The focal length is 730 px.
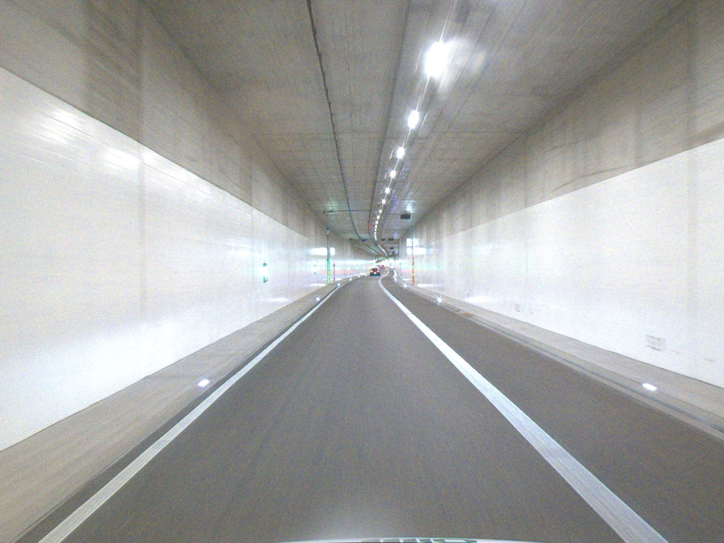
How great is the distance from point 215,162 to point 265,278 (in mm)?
7780

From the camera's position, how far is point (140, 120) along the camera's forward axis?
9.86 meters

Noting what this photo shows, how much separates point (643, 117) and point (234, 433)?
8.46m

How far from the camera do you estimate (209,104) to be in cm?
1434

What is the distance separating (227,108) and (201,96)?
2.70 m

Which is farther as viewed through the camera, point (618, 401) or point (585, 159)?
point (585, 159)

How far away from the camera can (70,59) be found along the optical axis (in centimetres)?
747

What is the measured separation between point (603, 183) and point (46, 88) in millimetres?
10048

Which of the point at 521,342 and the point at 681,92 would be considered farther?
the point at 521,342

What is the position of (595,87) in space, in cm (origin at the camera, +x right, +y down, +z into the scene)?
(453, -342, 1406)

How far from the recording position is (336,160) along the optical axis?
996 inches

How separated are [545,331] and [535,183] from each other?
398 cm

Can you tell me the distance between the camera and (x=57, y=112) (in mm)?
7173

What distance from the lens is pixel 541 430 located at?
6.83 meters

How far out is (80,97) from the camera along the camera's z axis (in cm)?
772

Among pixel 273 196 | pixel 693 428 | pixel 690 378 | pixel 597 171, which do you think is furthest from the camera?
pixel 273 196

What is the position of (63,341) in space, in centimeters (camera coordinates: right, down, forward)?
(-291, 65, 719)

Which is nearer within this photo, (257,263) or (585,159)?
(585,159)

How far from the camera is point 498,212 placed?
24.1 metres

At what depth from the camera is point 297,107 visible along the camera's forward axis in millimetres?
16678

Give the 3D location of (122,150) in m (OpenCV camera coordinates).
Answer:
(-2.95, -1.42, 9.09)

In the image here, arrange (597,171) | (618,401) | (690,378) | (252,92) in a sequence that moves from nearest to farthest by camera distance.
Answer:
1. (618,401)
2. (690,378)
3. (597,171)
4. (252,92)

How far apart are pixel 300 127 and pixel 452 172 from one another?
10668mm
